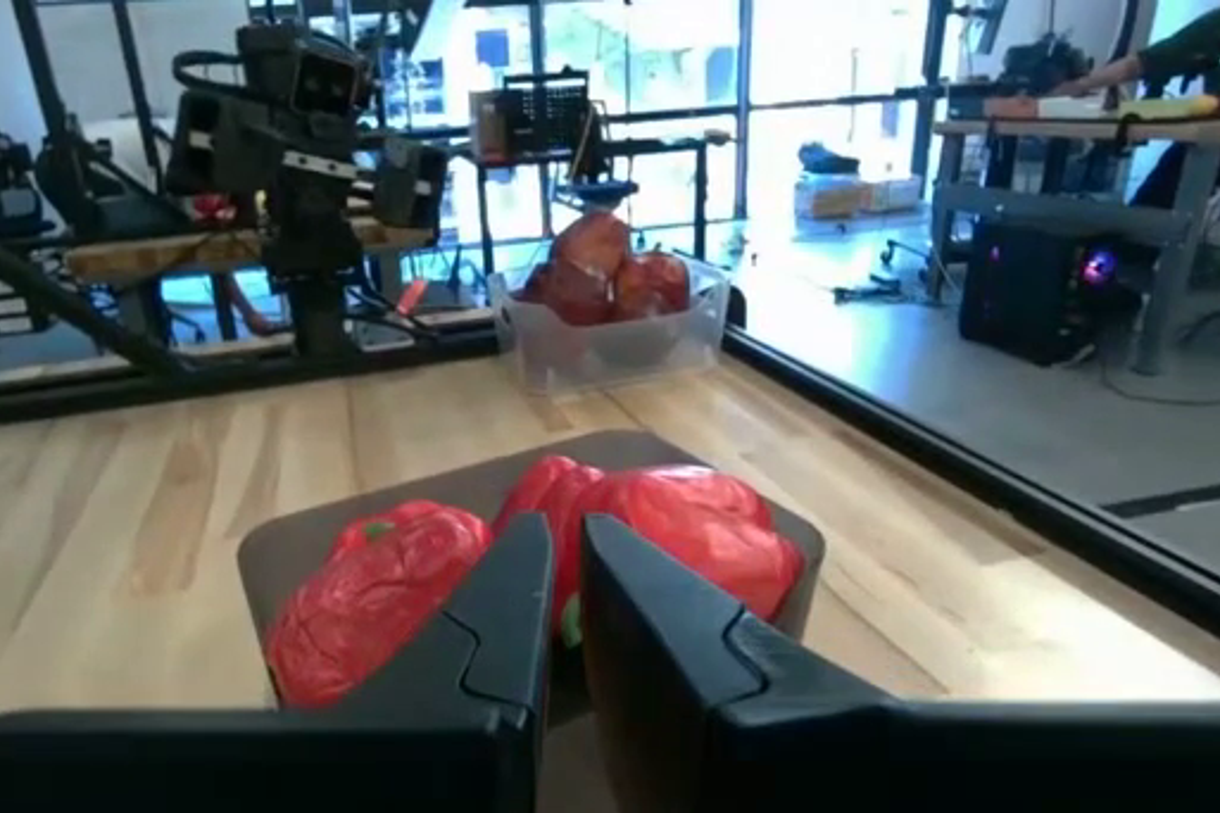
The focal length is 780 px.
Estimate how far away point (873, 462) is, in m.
0.505
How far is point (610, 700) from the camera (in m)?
0.088
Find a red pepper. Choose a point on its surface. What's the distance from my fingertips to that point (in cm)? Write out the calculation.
Where the fingertips would meet: at (578, 558), depth ≈ 10.9 cm
Red pepper: at (405, 555), depth ≈ 22.8 cm
Ahead = object depth − fingertip depth = 22.8 − 10.9 = 11.9 cm
Right of the fingertips ≈ -3.9 cm
Down from the fingertips ≈ 1.9 cm
Distance = √(ahead² + right² + down²) = √(11.9² + (-3.9)² + 1.9²) = 12.7 cm
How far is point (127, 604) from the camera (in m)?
0.415
